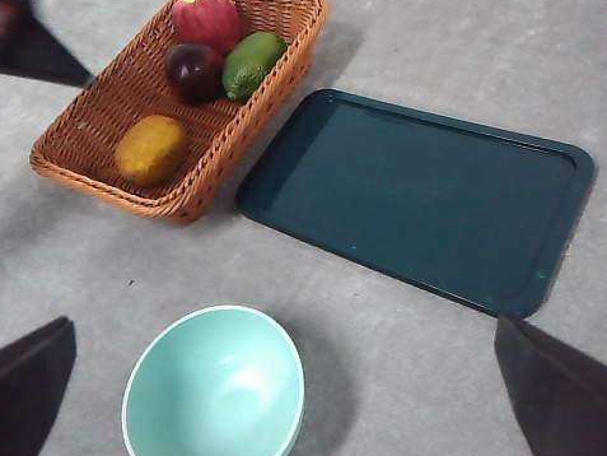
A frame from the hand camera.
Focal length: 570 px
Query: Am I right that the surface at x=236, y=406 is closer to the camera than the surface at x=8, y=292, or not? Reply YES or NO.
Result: YES.
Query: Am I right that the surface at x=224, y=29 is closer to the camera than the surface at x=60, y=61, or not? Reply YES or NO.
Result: NO.
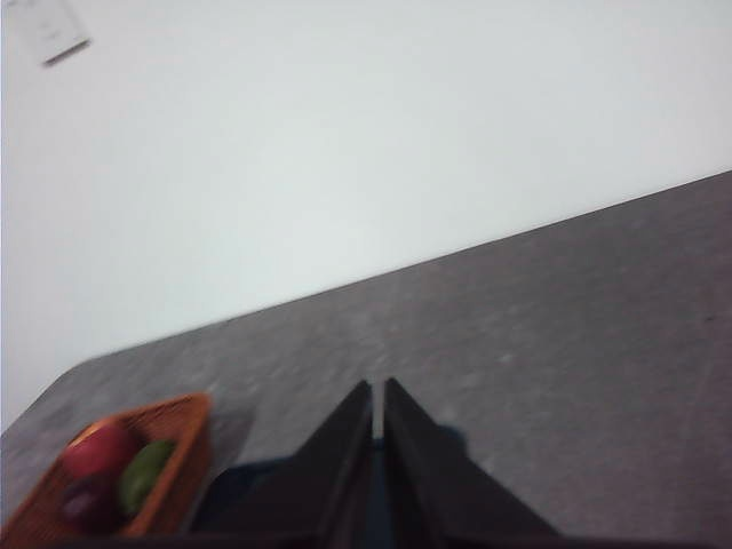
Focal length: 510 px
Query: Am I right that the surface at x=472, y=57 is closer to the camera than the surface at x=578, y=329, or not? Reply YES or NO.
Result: NO.
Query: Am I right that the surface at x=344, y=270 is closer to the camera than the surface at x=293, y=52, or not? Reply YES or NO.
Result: NO.
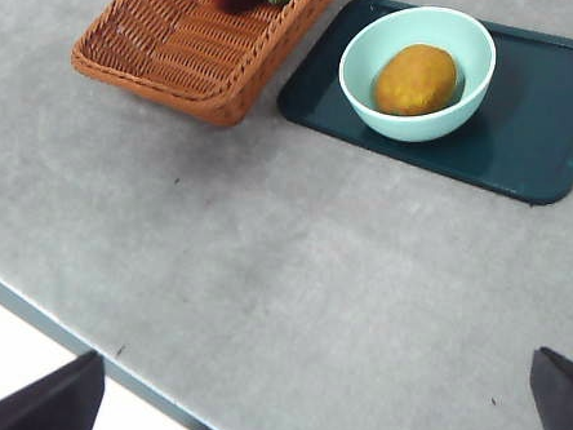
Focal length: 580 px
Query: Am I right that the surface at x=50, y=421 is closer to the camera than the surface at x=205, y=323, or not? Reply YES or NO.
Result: YES.
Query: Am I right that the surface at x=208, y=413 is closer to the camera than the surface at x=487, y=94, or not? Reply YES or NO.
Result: YES.
